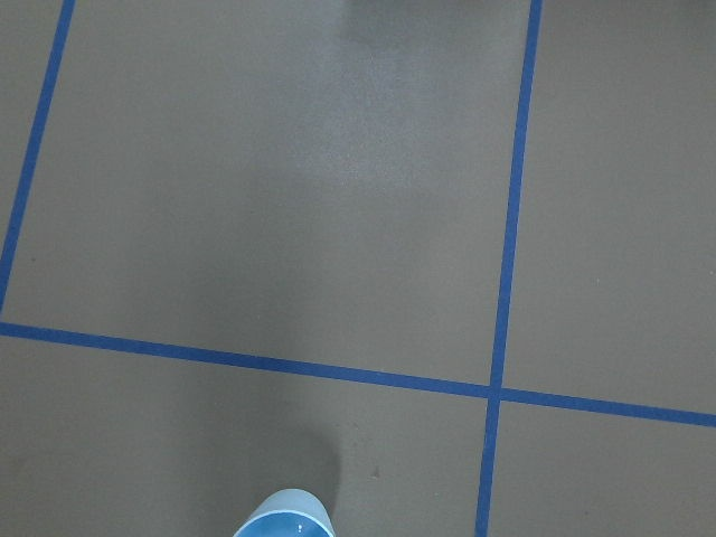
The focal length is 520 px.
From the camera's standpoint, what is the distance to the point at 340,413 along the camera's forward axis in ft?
1.341

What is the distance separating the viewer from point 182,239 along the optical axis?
416 mm

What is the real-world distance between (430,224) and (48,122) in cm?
32.5

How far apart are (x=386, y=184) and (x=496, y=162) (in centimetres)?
9.6

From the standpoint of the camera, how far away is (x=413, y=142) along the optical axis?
1.435ft

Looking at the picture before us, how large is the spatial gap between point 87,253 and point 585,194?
1.359 ft

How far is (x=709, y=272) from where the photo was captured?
440 millimetres

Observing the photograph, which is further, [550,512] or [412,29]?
[412,29]

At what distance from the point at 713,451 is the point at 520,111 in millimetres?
326

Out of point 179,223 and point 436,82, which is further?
point 436,82

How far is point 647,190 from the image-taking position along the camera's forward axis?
1.460 ft

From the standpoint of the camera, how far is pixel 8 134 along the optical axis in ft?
1.374

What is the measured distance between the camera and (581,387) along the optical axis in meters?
0.422

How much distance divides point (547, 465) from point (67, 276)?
16.19 inches

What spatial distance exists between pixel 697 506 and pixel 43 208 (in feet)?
1.909

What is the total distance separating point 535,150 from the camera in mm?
443

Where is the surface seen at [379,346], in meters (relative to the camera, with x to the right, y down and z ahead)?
(0.017, 0.064, 0.416)

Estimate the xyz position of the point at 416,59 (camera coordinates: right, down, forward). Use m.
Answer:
(0.051, -0.179, 0.446)

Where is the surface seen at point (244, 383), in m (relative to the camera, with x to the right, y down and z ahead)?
(-0.090, 0.092, 0.407)

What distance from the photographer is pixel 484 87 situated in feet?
1.465
